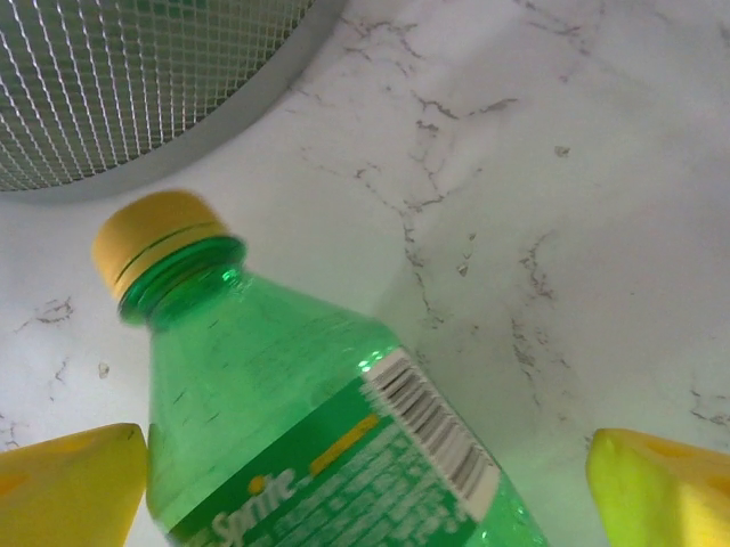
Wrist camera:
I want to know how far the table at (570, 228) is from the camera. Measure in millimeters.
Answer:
125mm.
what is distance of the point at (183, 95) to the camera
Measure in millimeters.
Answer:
115mm.
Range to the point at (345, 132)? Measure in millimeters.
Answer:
139mm.
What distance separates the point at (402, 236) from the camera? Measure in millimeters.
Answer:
132mm.
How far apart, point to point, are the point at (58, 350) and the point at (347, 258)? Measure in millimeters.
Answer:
99mm.
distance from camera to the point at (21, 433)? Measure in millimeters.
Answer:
142mm.
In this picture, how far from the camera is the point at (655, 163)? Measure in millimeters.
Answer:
124mm.
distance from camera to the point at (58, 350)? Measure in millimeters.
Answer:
144mm.
